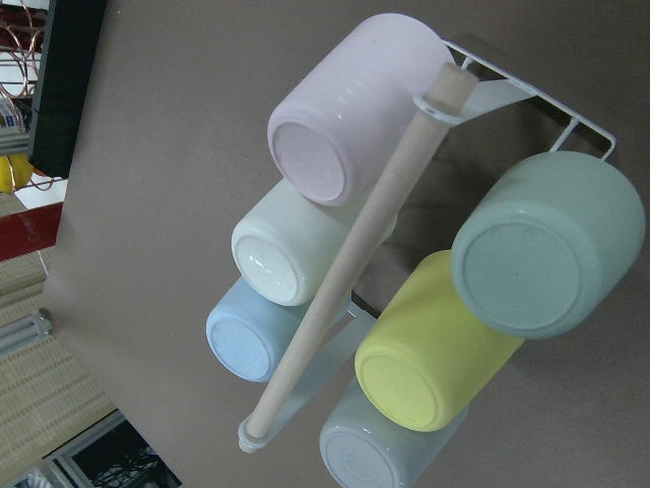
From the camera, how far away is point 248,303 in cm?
28.3

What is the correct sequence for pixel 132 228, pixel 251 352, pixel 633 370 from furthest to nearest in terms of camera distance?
pixel 132 228 → pixel 633 370 → pixel 251 352

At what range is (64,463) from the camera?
1172 millimetres

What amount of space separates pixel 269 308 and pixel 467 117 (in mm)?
161

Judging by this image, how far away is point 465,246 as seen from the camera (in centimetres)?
19.2

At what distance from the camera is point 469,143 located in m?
0.336

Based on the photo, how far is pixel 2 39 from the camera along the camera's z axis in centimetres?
58.9

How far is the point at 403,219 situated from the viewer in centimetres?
38.2

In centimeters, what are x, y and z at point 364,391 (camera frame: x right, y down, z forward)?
(2.1, 7.9, 25.6)

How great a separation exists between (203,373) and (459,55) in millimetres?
467

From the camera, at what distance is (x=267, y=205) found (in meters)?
0.257

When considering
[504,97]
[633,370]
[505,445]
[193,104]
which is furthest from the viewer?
[193,104]

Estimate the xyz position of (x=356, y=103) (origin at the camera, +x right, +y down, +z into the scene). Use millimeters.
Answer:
(14, -64, 210)

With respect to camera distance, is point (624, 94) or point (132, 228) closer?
point (624, 94)

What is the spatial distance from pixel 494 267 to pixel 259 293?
0.457 feet

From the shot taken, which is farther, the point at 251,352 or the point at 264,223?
the point at 251,352

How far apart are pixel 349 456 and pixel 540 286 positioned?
15.4cm

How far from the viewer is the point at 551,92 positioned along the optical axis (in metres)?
0.299

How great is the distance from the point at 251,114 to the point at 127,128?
18.1cm

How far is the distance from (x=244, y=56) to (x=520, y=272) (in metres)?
0.327

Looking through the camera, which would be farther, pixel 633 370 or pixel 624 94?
pixel 633 370

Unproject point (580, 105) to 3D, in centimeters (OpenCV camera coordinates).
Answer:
(15.8, -8.8, 29.3)

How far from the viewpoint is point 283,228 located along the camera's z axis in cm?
24.4
